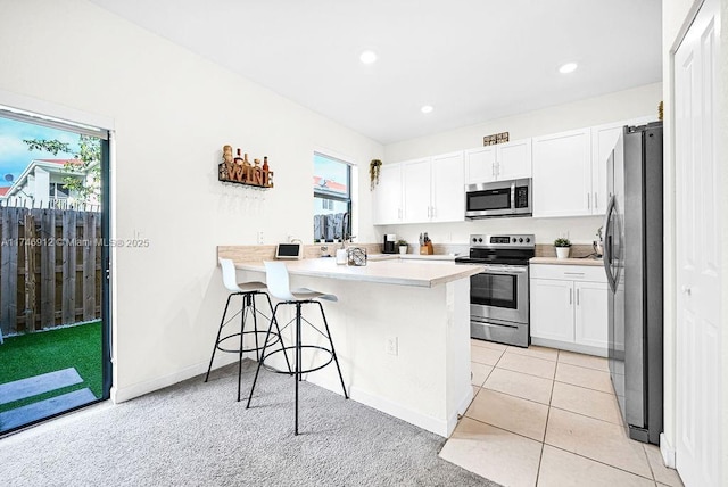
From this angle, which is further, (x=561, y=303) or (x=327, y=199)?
(x=327, y=199)

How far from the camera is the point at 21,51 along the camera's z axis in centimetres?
184

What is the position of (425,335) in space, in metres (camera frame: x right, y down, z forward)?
(0.37, 0.54, 1.88)

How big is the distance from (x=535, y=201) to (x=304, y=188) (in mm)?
2691

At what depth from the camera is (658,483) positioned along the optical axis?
1.47m

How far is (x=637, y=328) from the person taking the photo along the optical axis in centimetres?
175

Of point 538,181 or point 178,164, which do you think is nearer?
point 178,164

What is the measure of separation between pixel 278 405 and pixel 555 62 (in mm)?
3604

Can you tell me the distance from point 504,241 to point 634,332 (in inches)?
94.5

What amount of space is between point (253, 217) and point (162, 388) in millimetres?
1596

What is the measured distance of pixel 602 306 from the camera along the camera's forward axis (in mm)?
3000

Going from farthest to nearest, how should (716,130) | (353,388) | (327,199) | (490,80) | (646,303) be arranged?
1. (327,199)
2. (490,80)
3. (353,388)
4. (646,303)
5. (716,130)

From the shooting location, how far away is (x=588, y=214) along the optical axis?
340 cm

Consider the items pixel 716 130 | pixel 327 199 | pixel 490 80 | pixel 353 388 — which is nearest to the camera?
pixel 716 130

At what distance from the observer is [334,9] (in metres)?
2.17

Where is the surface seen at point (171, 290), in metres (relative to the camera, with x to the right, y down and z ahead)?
(-1.53, 0.37, 2.52)

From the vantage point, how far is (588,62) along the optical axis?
2.83 meters

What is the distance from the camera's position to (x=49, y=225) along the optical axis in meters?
2.05

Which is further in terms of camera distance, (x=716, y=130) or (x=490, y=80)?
(x=490, y=80)

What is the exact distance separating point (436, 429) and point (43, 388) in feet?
8.87

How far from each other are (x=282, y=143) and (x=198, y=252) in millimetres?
1468

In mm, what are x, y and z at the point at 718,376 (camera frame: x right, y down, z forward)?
(1213, 453, 1088)

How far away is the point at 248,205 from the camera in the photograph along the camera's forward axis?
3.08 meters
